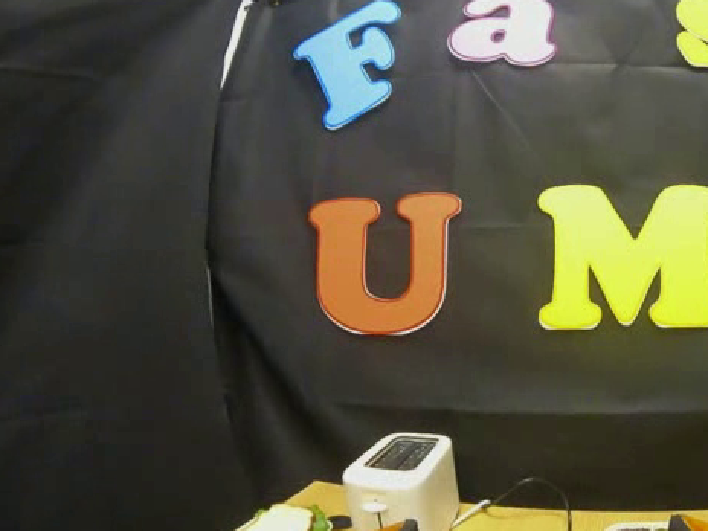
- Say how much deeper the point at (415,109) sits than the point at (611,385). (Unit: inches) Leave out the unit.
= 9.3
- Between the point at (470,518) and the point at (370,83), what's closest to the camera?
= point at (470,518)
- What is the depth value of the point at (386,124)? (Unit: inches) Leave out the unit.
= 38.5
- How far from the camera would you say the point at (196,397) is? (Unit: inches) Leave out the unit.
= 37.9
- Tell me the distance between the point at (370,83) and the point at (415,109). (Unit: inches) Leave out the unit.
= 5.6
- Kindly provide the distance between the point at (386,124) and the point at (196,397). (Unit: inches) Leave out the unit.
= 28.9
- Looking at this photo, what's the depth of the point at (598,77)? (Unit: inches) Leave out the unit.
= 31.7
